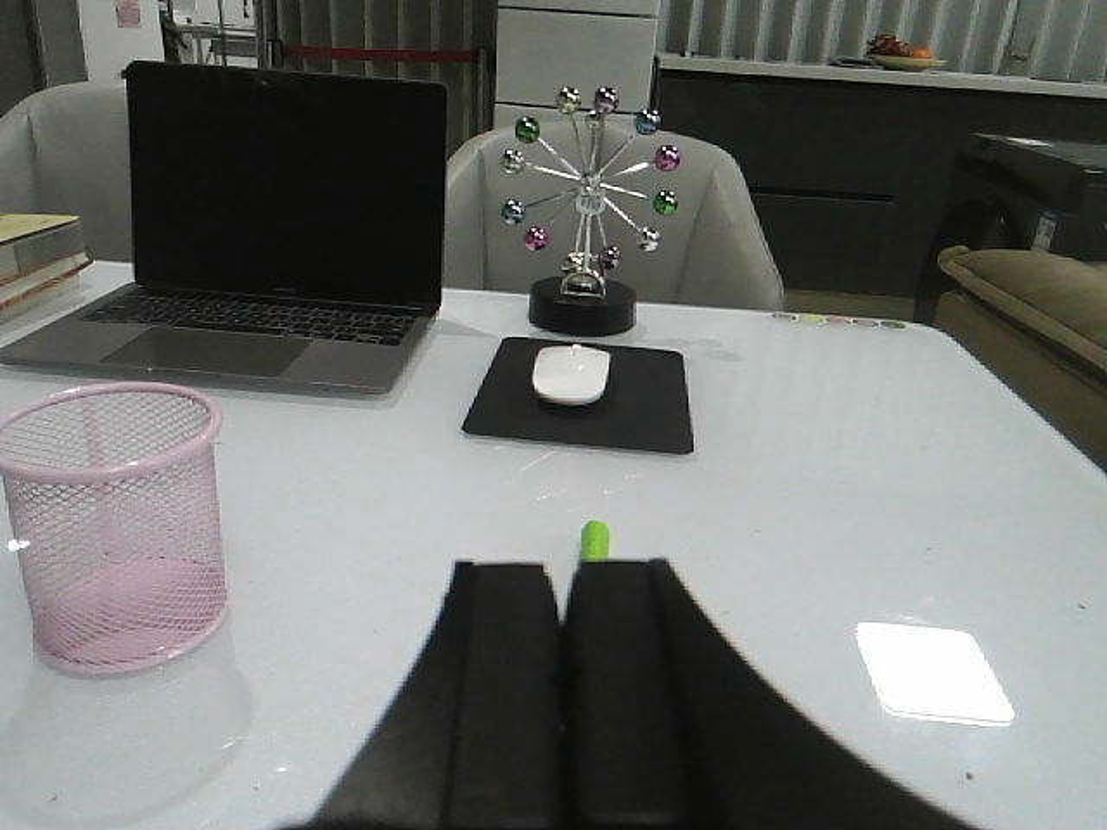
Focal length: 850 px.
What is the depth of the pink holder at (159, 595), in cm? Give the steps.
True size ≈ 12.7 cm
Opposite edges: (108, 384), (117, 671)
Apparent size = √((117 − 108)² + (671 − 384)²) = 287 px
Depth = focal length × true size / apparent size = 850 × 12.7 / 287 = 37.6 cm
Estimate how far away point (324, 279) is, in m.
0.823
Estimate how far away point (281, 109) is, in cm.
78.5
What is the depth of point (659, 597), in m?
0.107
